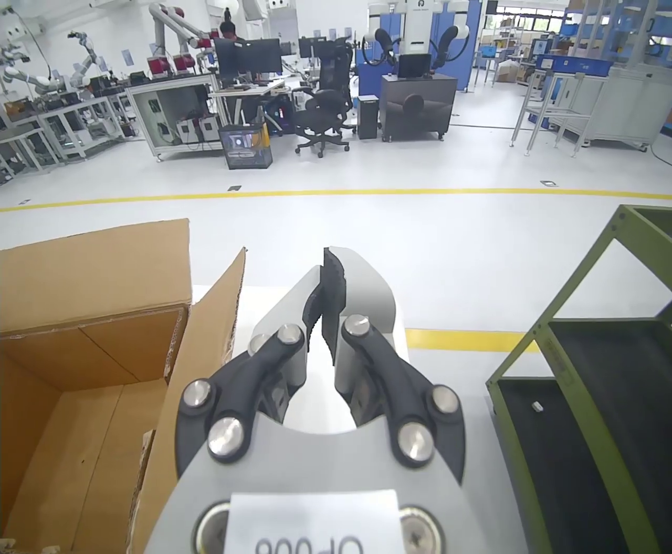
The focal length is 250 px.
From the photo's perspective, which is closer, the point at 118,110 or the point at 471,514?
the point at 471,514

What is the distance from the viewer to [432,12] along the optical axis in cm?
265.9

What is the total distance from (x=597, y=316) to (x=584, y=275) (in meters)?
1.062

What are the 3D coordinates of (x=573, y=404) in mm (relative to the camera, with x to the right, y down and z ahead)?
(533, 300, 495)

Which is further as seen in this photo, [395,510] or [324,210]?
[324,210]

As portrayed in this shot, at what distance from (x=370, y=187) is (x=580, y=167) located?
2448 millimetres

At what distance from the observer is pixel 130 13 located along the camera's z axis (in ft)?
12.626

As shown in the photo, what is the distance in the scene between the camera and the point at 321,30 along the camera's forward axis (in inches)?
150.44

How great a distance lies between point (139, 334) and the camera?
32.5 cm

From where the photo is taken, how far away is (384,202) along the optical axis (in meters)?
2.138

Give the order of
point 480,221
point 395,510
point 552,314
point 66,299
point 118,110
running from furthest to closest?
point 118,110 → point 480,221 → point 552,314 → point 66,299 → point 395,510

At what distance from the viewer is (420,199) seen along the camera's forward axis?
7.053 ft

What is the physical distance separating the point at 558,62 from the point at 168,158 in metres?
5.207

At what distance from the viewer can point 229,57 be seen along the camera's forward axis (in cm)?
272.2

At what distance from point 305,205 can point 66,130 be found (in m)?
4.088

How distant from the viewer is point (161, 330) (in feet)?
1.069

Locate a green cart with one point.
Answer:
[604, 379]

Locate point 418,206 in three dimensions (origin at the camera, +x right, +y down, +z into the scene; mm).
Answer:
(742, -494, 2059)
